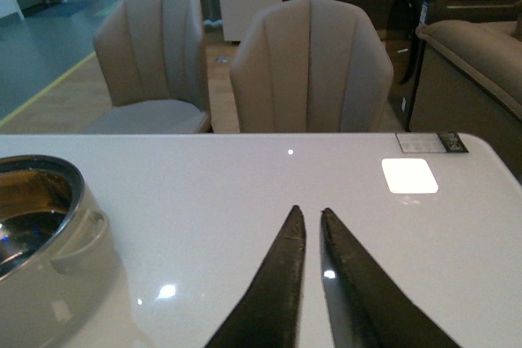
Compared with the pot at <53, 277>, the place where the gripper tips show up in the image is higher.
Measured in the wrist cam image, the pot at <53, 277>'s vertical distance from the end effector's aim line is 0.234m down.
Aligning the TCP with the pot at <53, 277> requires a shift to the left.
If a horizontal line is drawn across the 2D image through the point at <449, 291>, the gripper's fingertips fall above it.
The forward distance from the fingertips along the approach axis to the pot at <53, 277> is 0.164m.
